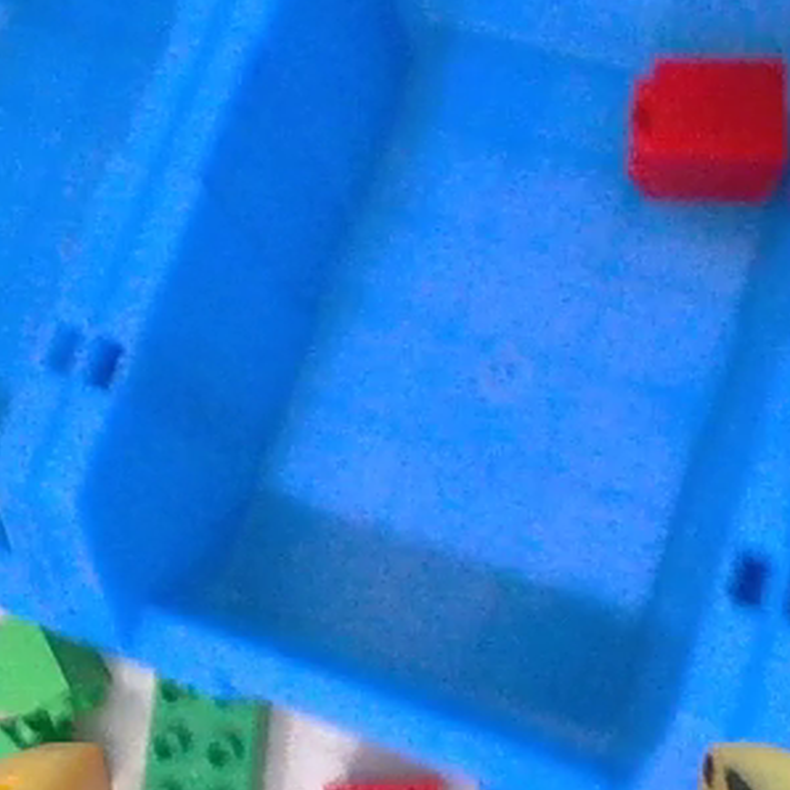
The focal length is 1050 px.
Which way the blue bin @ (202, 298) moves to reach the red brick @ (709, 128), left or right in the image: right.
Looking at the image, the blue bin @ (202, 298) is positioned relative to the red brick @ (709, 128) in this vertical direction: down.
